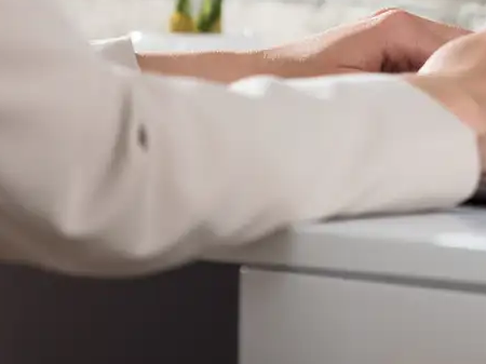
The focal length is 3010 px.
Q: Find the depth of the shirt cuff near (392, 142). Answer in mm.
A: roughly 1324 mm
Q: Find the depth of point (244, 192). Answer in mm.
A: roughly 1279 mm
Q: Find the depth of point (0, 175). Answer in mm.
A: roughly 1241 mm
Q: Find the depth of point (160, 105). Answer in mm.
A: roughly 1276 mm
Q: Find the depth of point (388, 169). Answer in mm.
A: roughly 1323 mm
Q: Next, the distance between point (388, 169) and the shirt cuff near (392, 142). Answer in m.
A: roughly 0.012 m
